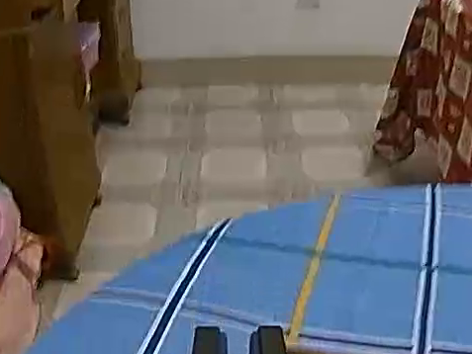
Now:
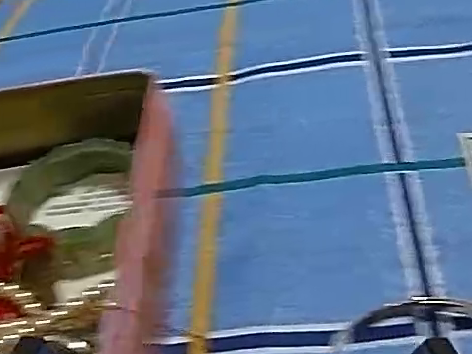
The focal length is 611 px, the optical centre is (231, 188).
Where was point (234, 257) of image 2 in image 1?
out of view
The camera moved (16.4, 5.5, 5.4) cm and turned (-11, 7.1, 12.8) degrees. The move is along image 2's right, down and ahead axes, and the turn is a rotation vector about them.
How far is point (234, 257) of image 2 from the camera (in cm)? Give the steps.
Same point in image 1: out of view, so can't triangulate
Depth by eye ≈ 22.8 cm
